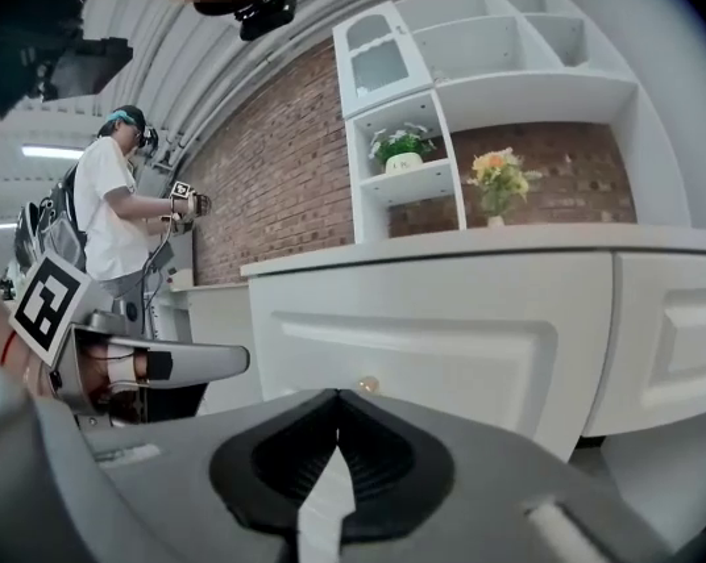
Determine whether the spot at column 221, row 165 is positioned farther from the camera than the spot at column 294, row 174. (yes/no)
yes
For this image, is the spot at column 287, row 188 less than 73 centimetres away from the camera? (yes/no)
no
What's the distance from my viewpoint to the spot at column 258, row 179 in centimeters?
About 124.2 centimetres from the camera.
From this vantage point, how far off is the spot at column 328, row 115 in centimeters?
Looks like 94.9 centimetres.
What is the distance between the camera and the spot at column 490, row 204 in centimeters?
Estimated at 48.0 centimetres.
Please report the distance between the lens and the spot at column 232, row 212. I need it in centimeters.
The depth is 142.1 centimetres.
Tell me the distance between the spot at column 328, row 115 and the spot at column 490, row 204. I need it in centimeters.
101.2 centimetres or so.
